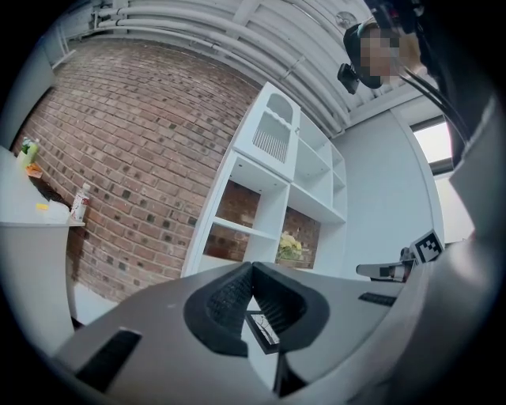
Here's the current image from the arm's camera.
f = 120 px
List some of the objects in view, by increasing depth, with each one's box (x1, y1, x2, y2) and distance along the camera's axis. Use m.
1. white shelf cabinet: [183, 83, 347, 276], 0.498 m
2. yellow flower bouquet: [278, 232, 302, 260], 0.605 m

